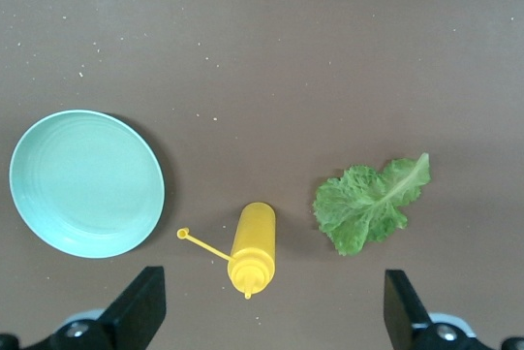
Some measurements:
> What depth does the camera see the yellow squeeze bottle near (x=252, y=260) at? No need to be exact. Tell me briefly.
0.37 metres from the camera.
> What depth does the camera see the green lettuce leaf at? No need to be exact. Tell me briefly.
0.49 metres from the camera.
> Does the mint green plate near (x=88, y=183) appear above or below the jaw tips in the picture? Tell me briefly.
In the picture, the mint green plate near (x=88, y=183) is above the jaw tips.
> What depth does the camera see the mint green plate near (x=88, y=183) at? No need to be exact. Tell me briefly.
0.50 metres from the camera.
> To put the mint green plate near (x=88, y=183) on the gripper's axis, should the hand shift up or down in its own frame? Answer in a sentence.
Move down.
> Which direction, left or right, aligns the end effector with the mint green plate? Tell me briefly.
Left, I think.
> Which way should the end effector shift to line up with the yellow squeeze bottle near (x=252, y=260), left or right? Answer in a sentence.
For the yellow squeeze bottle near (x=252, y=260), it's left.
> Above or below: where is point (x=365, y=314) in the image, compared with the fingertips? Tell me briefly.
In the image, point (x=365, y=314) is below the fingertips.
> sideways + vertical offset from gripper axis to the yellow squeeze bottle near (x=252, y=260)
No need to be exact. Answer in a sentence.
You'd move 0.04 metres left and 0.08 metres down.
